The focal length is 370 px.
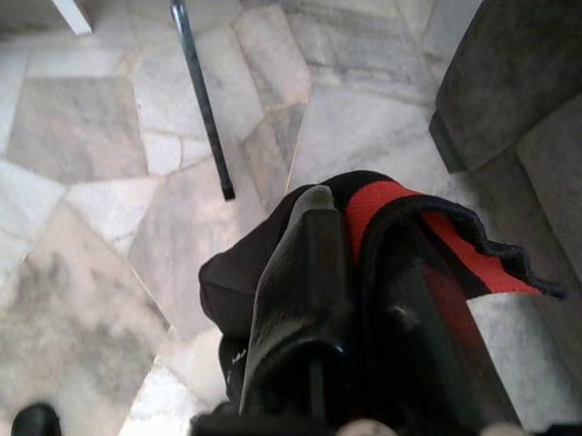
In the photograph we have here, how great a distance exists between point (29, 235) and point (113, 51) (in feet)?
1.439

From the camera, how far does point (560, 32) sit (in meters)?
0.436

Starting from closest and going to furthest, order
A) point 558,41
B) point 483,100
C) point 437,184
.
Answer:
1. point 558,41
2. point 483,100
3. point 437,184

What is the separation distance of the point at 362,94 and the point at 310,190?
79.2 cm

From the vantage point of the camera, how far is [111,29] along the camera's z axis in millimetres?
840

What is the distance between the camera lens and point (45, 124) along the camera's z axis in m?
0.760

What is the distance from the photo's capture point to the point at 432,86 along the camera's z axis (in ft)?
2.745

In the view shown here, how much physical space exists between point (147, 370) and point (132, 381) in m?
0.029

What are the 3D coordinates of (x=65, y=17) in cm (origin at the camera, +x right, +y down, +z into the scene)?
(-48.5, -42.5, 78.8)

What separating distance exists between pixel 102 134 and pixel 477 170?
0.738 meters

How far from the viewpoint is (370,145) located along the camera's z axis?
78.6 centimetres

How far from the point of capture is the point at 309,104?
807 mm

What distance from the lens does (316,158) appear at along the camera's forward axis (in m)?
0.770

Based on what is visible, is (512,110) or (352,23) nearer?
(512,110)

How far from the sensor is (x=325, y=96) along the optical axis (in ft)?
2.671

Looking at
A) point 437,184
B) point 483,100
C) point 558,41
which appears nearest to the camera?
point 558,41

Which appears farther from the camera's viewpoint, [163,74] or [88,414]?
[163,74]

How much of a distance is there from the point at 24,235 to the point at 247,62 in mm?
574

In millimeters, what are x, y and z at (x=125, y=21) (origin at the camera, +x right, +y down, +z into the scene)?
(-383, -449, 847)

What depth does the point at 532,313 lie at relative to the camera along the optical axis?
70.0 cm

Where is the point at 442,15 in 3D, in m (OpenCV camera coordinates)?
(0.371, -0.487, 0.893)

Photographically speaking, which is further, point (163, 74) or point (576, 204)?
point (163, 74)

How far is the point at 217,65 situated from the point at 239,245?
0.759m
